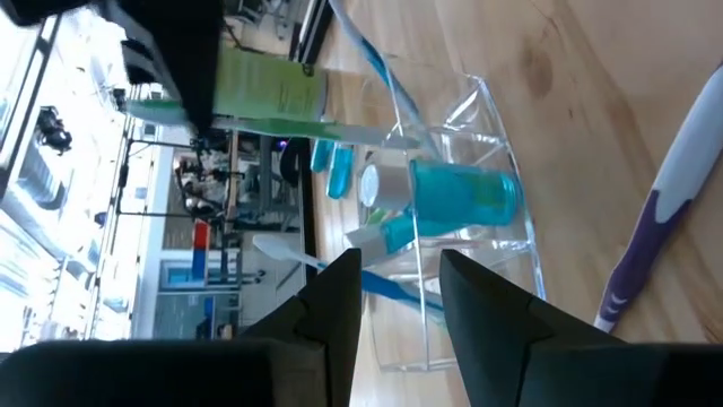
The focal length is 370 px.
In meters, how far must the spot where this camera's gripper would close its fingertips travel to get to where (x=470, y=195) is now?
0.11

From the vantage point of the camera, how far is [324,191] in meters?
0.61

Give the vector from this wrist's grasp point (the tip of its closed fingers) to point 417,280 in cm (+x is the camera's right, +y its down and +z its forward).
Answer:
(2.3, 2.7, 11.6)

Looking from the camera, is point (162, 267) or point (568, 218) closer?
point (568, 218)

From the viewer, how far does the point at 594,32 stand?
183 millimetres

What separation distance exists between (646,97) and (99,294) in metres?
5.10

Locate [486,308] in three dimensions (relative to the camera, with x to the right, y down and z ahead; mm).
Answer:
(24, 20, 71)

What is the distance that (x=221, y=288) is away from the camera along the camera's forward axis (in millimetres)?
4369

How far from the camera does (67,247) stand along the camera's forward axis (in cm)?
388.2

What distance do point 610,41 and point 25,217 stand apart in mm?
4742

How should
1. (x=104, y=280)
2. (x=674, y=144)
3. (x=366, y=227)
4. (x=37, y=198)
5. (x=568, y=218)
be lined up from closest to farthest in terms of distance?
1. (x=674, y=144)
2. (x=568, y=218)
3. (x=366, y=227)
4. (x=37, y=198)
5. (x=104, y=280)

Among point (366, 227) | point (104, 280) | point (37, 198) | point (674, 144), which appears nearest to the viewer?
point (674, 144)

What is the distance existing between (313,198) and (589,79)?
1.774 ft

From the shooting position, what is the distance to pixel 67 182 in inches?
154.70

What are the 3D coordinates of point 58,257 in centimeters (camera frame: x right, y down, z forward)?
(-319.0, 52.9, 377.7)

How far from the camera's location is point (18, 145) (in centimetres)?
342.6

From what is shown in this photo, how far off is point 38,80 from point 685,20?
499.6 cm

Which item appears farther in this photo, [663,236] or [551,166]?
[551,166]

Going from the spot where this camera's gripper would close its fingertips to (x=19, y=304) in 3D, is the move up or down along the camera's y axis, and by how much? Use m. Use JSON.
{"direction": "down", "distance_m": 0.898}

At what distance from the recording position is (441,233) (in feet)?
0.71

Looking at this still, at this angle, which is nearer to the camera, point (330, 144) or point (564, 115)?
point (564, 115)

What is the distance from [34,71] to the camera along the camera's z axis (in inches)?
141.68

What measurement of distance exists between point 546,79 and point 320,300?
20.0cm

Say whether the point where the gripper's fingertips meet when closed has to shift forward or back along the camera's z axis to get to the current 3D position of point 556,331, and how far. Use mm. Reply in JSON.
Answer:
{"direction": "back", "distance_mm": 50}

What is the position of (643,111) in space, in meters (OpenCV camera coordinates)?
(0.123, -0.042, 0.159)

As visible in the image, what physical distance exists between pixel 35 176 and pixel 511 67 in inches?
187.83

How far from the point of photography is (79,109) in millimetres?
4112
